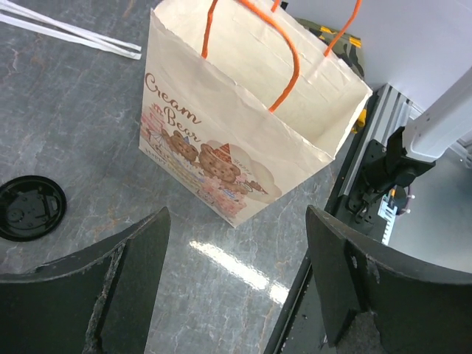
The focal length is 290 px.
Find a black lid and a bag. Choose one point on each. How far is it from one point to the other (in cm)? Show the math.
Black lid: pixel (33, 202), depth ≈ 39.6 cm
Bag: pixel (240, 153), depth ≈ 31.3 cm
Offset in the image plane ≈ 29.3 cm
Depth offset = 39.6 - 31.3 = 8.3 cm
Distance = sqrt(offset in the image plane^2 + depth offset^2) = sqrt(29.3^2 + 8.3^2) = 30.5 cm
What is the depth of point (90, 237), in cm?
41.1
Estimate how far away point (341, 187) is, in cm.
60.0
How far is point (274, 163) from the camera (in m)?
0.29
